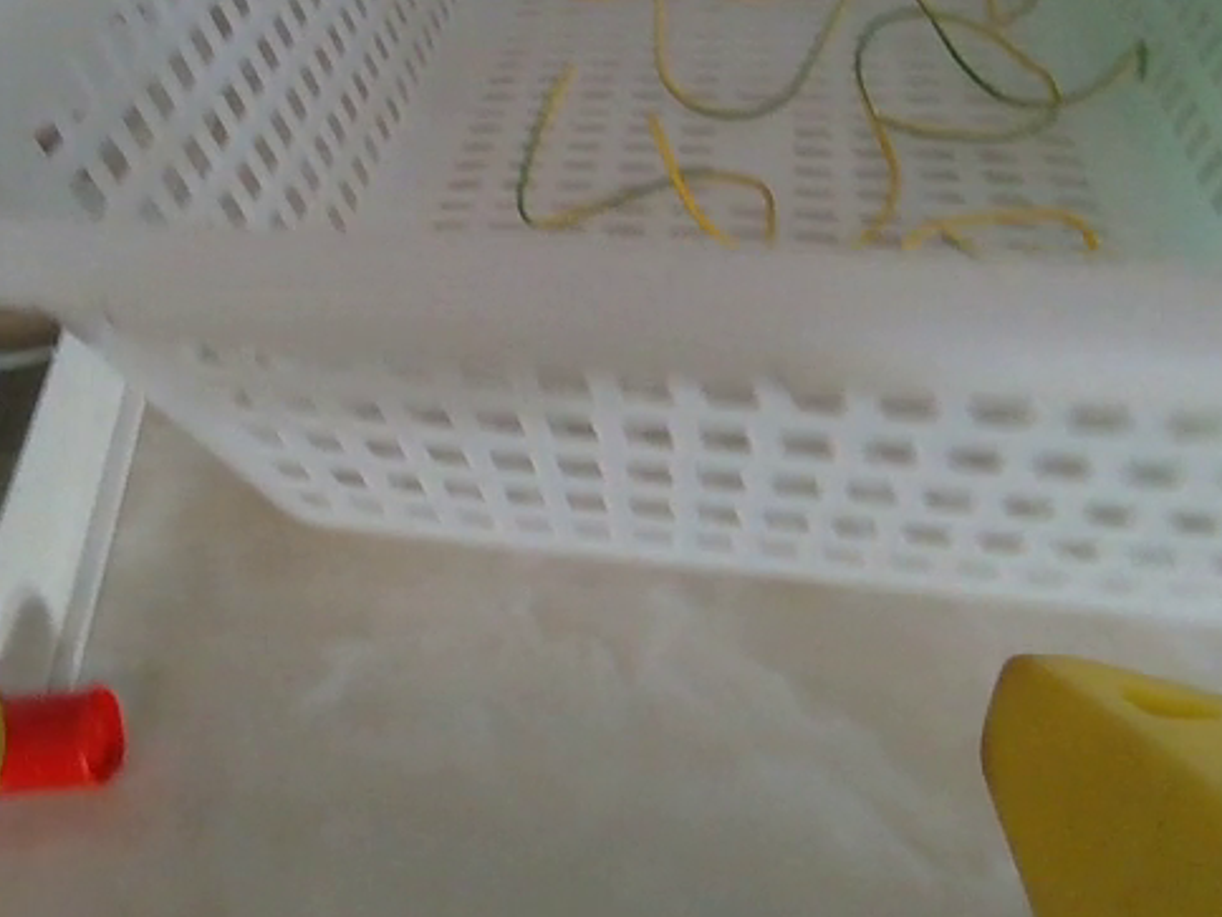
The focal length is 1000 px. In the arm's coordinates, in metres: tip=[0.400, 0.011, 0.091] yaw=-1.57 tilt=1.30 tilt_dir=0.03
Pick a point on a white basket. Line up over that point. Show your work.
White basket: pixel (448, 271)
Spot straight below the gripper: below the image
Error right in the image ≈ -0.002 m
Error up in the image ≈ 0.031 m
Image right, in the arm's axes = (cos(yaw), sin(yaw)) = (cos(-1.57), sin(-1.57)) = (0.001, -1.000)
Image up, in the arm's axes = (-sin(yaw), cos(yaw)) = (1.000, 0.001)
Move = error right × image right + error up × image up = -0.002 × (0.001, -1.000) + 0.031 × (1.000, 0.001) = (0.031, 0.002) m
New position = tip + move = (0.400, 0.011) + (0.031, 0.002) = (0.431, 0.013) m
Length of the move = √(0.031² + 0.002²) = 0.031 m
Already lined up (within 0.02 m)? 0.031 ≥ 0.02, so no
